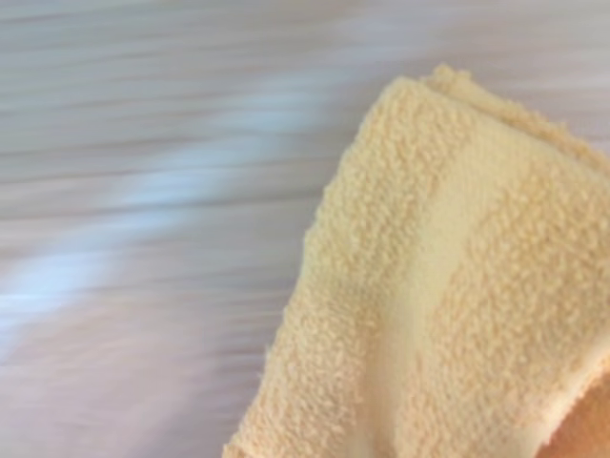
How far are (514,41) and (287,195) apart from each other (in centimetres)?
11.6

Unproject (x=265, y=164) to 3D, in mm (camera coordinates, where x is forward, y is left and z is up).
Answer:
(251, 21, 30)

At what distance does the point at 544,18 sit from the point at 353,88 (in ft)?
0.28

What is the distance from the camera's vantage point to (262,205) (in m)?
0.25

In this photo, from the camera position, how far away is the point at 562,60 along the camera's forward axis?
0.794ft

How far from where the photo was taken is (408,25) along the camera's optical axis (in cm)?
24.4

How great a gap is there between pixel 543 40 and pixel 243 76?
12.8cm

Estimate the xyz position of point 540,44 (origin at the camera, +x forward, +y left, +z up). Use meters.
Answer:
(0.242, -0.096, 0.079)

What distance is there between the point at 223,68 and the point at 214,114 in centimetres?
2.0

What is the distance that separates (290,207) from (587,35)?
14.4cm

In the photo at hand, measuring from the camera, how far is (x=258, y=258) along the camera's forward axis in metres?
0.25

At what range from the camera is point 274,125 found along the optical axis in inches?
9.82

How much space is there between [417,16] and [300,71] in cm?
5.4

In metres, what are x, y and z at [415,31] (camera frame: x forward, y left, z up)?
(0.244, -0.043, 0.085)

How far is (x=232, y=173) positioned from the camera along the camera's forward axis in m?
0.25

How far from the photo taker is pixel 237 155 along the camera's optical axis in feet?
0.82

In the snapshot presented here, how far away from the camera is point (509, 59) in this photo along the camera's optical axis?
0.797 feet

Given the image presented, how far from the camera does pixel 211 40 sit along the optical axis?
0.25m
